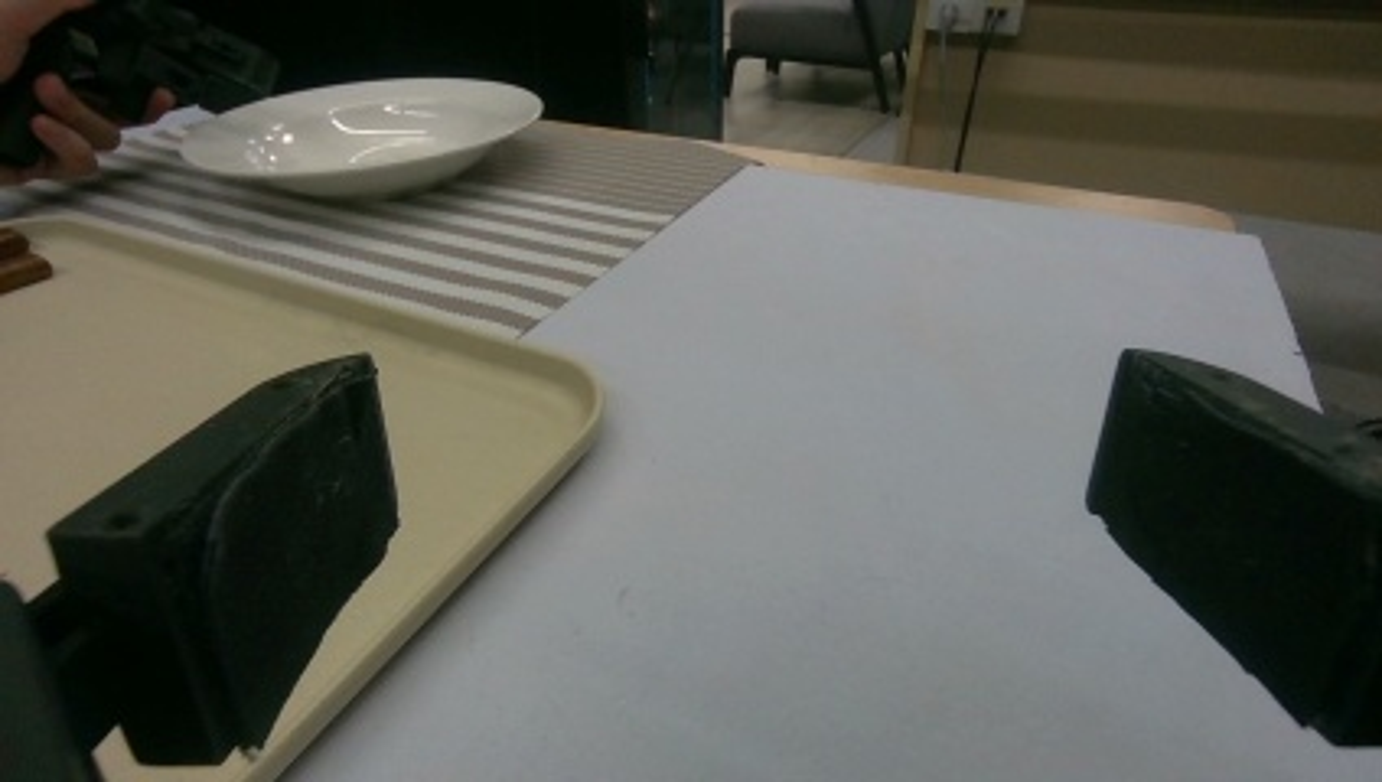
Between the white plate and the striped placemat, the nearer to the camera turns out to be the striped placemat.
